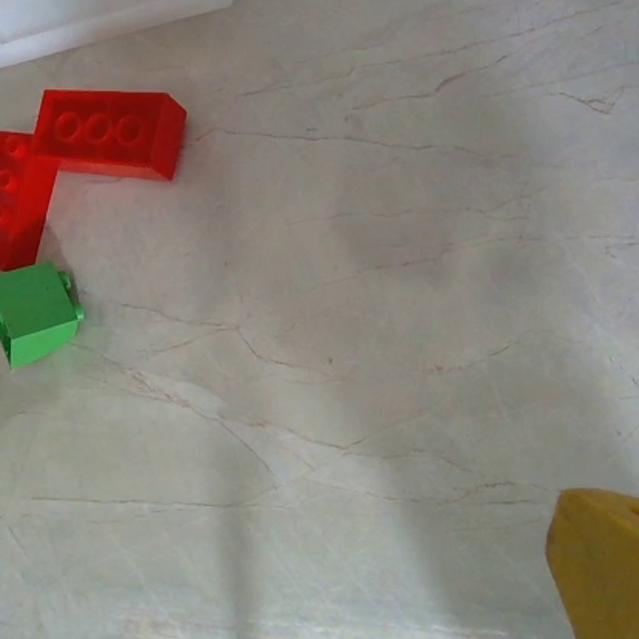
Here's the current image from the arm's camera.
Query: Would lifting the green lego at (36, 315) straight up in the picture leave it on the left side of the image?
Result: Yes
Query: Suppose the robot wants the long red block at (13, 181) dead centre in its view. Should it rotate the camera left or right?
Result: Left
